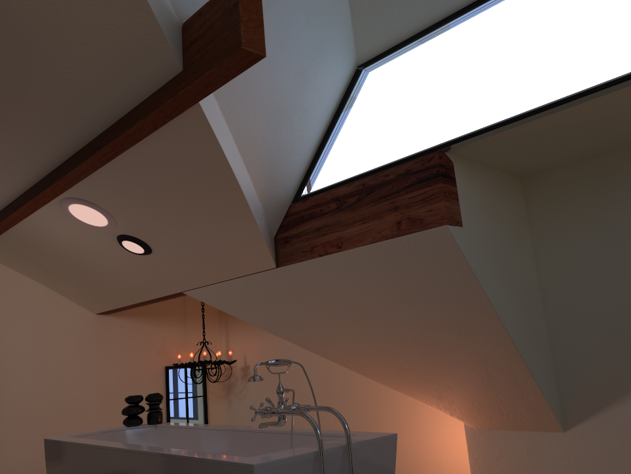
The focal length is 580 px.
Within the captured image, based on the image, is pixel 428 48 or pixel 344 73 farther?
pixel 344 73

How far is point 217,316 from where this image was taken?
6156 mm

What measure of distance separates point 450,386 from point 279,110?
69.0 inches

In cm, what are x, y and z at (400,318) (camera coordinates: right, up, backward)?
(46, -44, -311)

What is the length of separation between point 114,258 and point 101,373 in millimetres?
1634

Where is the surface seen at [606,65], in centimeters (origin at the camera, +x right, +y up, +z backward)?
(111, 65, -224)

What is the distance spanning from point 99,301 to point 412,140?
3255 millimetres

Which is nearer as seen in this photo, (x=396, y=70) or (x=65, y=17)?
(x=65, y=17)

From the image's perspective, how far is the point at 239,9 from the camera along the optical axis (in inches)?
79.9

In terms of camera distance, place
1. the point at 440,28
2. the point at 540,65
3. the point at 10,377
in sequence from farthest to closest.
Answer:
the point at 10,377 → the point at 440,28 → the point at 540,65

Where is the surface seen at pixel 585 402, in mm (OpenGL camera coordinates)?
(1344, -825, -2858)

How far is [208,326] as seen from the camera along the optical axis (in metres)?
6.05

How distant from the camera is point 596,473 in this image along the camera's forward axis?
2.80 meters

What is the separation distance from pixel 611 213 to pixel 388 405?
230 cm

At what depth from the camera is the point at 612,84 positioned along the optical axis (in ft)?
7.08

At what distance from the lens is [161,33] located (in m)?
2.13

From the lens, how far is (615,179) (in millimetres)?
2870

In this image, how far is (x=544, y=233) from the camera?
3.10 metres

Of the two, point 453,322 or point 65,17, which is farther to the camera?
point 453,322

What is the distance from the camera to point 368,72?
10.4ft

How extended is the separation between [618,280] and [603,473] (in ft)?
3.08

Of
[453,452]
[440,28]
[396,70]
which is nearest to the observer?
[440,28]

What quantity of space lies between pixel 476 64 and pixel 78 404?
4265mm
